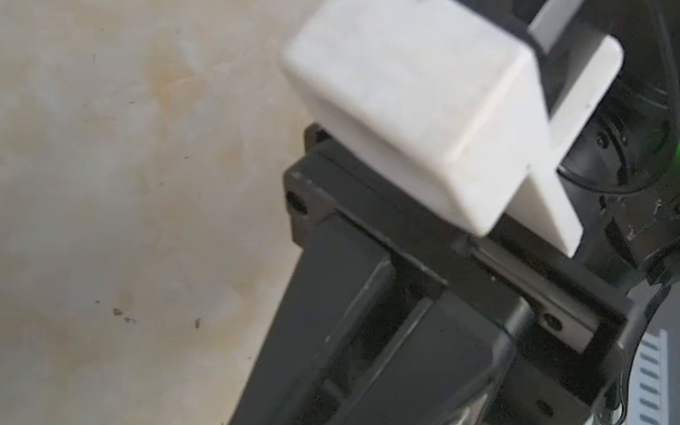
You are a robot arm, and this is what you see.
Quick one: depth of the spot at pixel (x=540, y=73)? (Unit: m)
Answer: About 0.076 m from the camera.
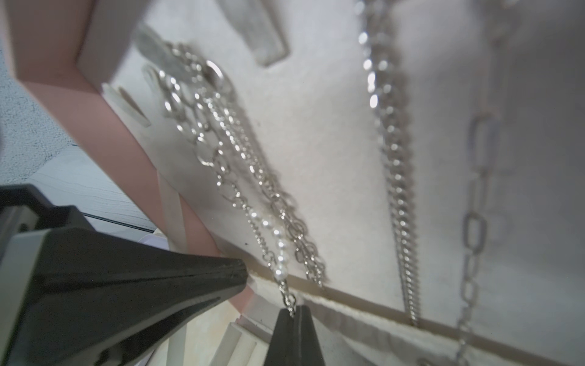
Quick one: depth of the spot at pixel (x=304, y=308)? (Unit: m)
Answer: About 0.089 m from the camera.
